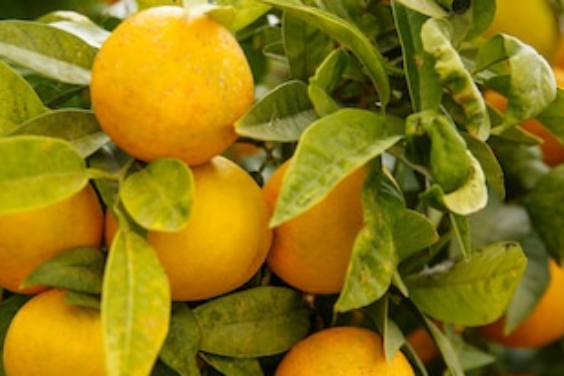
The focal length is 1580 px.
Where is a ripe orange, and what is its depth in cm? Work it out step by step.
Pixel: (214, 234)
Edge pixels: (177, 300), (247, 172)
Apparent size = sqrt((247 - 177)**2 + (300 - 172)**2) = 146 px
Actual size ~ 6.3 cm
Distance from the camera = focal length * actual size / apparent size = 1580 * 6.3 / 146 = 68.2 cm
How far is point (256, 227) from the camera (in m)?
0.69
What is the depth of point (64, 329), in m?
0.68
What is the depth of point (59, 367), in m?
0.68
